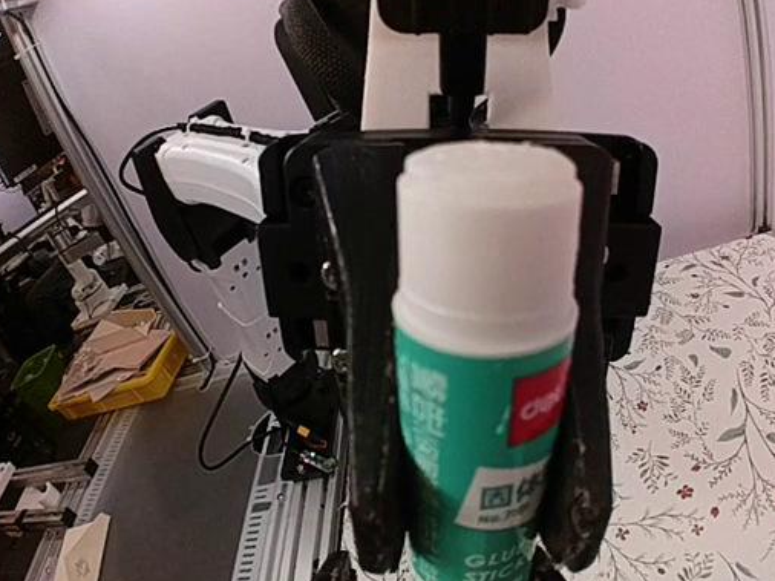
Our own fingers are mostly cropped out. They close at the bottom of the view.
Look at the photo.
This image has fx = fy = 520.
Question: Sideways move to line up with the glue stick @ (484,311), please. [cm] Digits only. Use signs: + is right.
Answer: +0.4

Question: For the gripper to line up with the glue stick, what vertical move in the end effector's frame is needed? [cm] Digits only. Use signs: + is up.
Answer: +6.6

